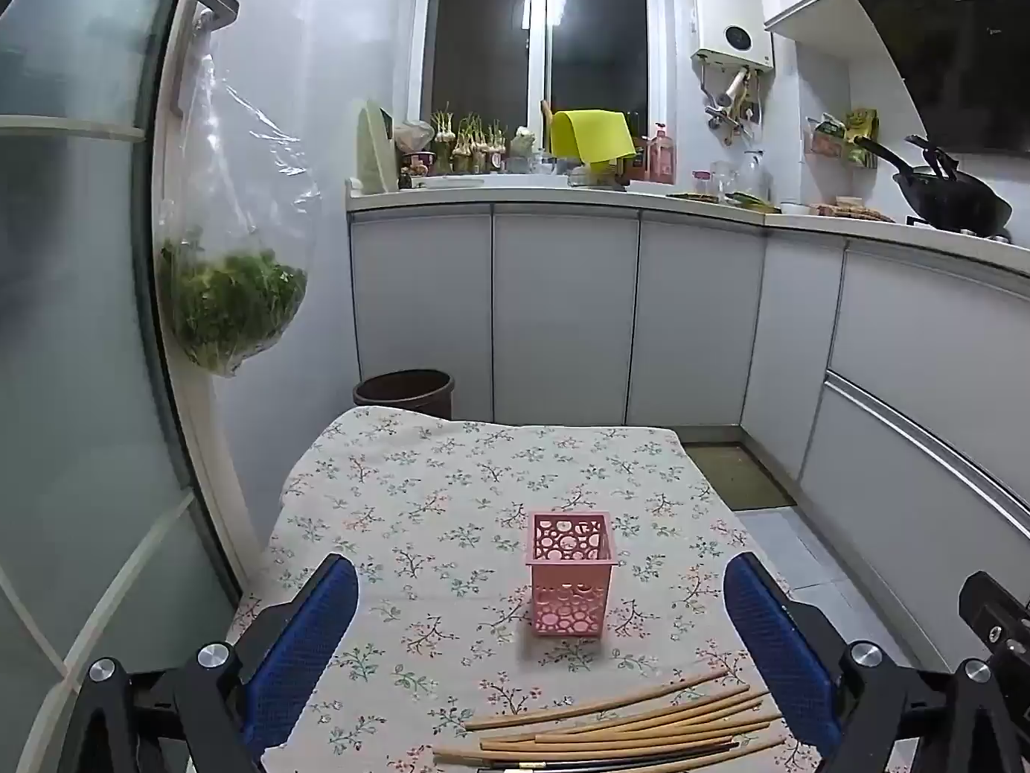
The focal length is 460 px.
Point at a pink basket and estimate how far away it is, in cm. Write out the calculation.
Pixel: (570, 599)
Edges: (531, 574), (610, 574)
Apparent size = 610 - 531 = 79 px
Physical size ≈ 6.7 cm
Depth = focal length · physical size / apparent size = 460 · 6.7 / 79 = 39.0 cm
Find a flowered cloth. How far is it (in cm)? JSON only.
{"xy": [425, 503], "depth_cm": 60.1}
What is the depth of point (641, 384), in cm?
134.7
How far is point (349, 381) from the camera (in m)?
1.186
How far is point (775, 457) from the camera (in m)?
1.217
